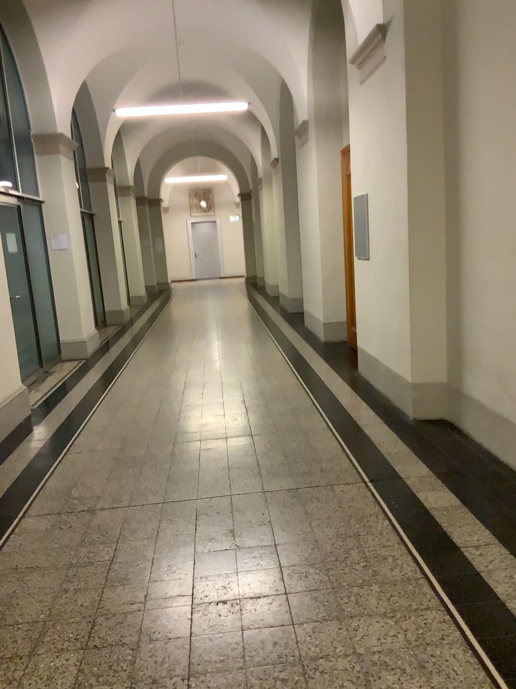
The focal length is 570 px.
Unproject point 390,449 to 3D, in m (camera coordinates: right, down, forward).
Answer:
(0.91, 0.77, 3.91)

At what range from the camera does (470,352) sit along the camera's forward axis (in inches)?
156

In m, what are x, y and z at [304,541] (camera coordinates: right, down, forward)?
(0.23, 1.00, 2.82)

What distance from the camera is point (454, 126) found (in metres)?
3.94

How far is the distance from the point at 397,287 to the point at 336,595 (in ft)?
9.34

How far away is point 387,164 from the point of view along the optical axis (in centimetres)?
460

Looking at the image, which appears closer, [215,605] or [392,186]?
[215,605]

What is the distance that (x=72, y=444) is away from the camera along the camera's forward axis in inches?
174

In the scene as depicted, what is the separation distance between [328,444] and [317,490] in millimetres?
742

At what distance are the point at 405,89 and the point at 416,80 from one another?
3.5 inches

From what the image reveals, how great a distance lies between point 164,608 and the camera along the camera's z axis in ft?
7.79

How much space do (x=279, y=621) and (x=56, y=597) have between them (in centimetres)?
99

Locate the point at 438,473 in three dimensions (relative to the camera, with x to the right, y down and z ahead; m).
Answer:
(1.09, 0.82, 3.45)

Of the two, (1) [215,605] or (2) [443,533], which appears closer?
(1) [215,605]

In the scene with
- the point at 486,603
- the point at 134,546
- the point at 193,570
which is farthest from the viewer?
the point at 134,546

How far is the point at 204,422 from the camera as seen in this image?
4750mm

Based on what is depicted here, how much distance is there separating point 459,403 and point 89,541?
2708mm

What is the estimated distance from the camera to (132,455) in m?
4.12

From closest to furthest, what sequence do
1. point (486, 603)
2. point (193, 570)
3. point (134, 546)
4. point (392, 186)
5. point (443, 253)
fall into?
point (486, 603) < point (193, 570) < point (134, 546) < point (443, 253) < point (392, 186)

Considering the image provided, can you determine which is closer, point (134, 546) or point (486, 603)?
point (486, 603)

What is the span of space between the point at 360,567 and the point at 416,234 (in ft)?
8.44

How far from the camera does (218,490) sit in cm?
347

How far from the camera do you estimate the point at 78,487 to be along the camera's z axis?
11.9 ft
